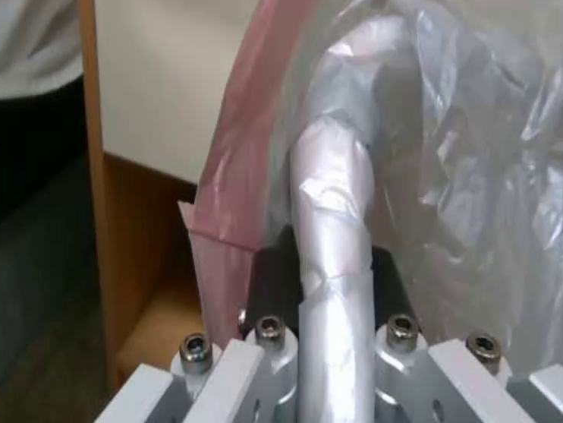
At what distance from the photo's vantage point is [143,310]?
49.3cm

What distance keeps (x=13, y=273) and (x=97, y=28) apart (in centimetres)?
29.7

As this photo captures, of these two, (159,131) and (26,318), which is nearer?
(159,131)

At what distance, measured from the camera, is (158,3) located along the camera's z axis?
270mm

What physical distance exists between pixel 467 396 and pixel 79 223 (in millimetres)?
606

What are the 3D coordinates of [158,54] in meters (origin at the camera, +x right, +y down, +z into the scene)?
(-0.093, -0.089, 0.284)

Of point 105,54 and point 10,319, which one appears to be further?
point 10,319

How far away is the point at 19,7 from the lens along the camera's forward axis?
0.31m

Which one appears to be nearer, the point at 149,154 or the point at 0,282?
the point at 149,154

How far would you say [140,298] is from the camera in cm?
47.7

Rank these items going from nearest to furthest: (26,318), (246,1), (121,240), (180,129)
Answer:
(246,1) < (180,129) < (121,240) < (26,318)

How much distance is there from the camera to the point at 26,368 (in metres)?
0.49

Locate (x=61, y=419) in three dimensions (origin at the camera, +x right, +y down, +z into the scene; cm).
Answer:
(-27.9, 19.7, 45.5)

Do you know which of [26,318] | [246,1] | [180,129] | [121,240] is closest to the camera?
[246,1]

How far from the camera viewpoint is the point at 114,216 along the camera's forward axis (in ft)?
1.23

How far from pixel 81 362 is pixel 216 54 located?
1.338 ft

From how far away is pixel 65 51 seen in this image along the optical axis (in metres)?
0.36

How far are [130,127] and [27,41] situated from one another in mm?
107

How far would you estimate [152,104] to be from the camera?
0.30 meters

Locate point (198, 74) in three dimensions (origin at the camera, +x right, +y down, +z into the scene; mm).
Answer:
(-63, -77, 283)

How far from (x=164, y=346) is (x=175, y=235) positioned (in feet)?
0.43

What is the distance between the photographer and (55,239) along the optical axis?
1.697 feet

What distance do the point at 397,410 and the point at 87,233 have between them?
23.96 inches
